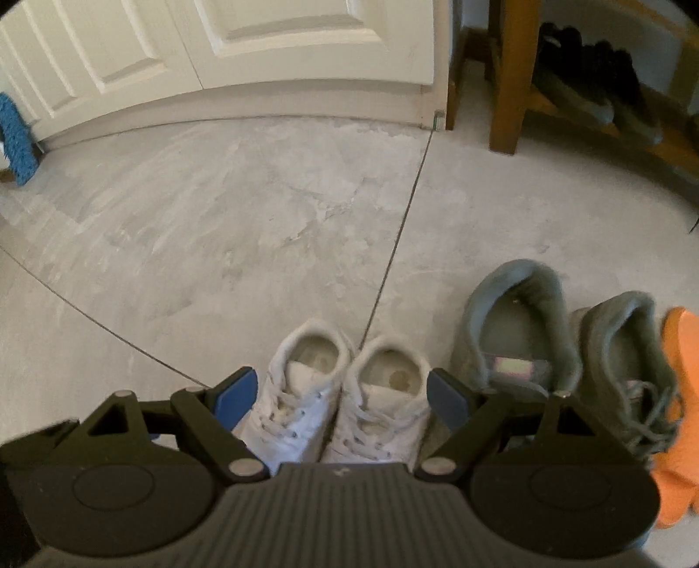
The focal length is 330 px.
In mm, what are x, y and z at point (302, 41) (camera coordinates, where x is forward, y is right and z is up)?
(327, -58, 325)

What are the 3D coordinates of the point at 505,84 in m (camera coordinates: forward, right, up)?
(0.287, 0.182, 0.241)

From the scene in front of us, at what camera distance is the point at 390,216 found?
0.34 meters

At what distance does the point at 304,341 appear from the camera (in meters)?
0.24

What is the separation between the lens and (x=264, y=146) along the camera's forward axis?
17.23 inches

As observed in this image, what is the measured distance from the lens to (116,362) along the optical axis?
0.993 feet

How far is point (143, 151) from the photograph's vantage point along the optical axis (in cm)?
51.3

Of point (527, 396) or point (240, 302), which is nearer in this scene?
point (527, 396)

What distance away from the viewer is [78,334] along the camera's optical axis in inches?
12.98

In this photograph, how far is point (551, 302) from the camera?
0.20 metres

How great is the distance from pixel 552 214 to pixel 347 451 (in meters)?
0.33

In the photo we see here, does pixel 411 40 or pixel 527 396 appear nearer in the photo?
pixel 527 396

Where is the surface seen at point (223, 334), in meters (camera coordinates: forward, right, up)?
(0.301, -0.120, -0.039)

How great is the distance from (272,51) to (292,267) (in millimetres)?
308

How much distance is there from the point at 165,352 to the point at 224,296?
8.9 cm

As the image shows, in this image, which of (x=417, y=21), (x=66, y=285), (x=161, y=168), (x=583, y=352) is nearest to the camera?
(x=583, y=352)

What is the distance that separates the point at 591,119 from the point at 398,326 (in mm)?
329

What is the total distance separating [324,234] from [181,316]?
0.582ft

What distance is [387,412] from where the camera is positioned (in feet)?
0.67

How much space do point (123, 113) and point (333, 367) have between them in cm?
75.2

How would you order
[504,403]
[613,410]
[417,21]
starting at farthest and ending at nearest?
[417,21] > [613,410] > [504,403]

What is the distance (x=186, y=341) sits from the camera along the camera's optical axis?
0.30 m

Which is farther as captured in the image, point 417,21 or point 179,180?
point 179,180
